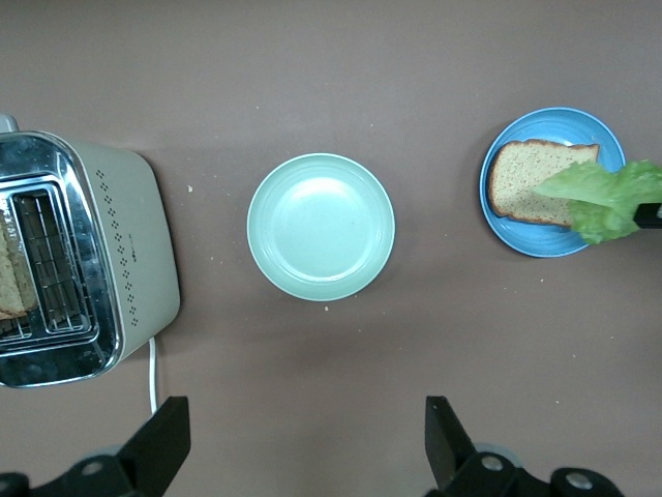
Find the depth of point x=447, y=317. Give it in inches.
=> 23.0 inches
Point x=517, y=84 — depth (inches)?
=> 21.2 inches
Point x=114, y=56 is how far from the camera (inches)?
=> 20.8 inches
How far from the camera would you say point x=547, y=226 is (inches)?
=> 21.8 inches
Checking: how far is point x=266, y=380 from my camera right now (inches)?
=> 23.4 inches
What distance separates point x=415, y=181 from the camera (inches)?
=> 21.9 inches
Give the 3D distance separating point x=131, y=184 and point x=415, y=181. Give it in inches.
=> 14.2 inches
